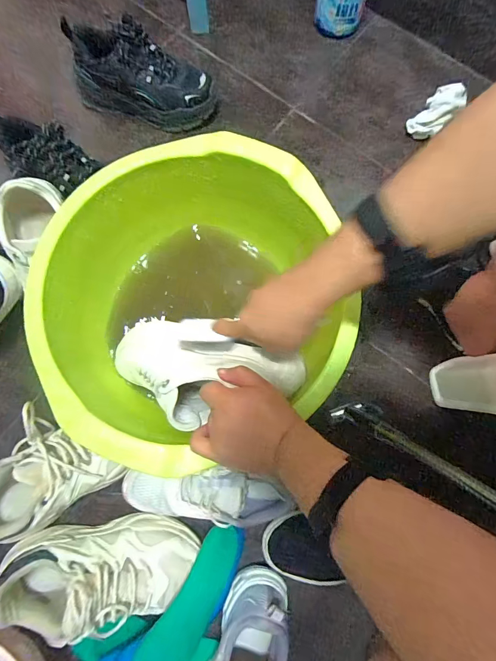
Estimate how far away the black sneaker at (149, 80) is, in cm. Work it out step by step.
Edges: (60, 19), (215, 114)
Actual size across the view ≈ 32.1 cm
Size in the image = √((215 - 60)² + (114 - 19)²) = 182 px
Focal length ≈ 350 px
Distance from the camera = focal length × actual size / size in the image = 350 × 32.1 / 182 = 61.7 cm
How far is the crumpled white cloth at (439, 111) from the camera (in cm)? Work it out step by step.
Edges: (410, 137), (464, 85)
Actual size across the view ≈ 14.1 cm
Size in the image = √((464 - 410)² + (137 - 85)²) = 75 px
Distance from the camera = focal length × actual size / size in the image = 350 × 14.1 / 75 = 65.8 cm
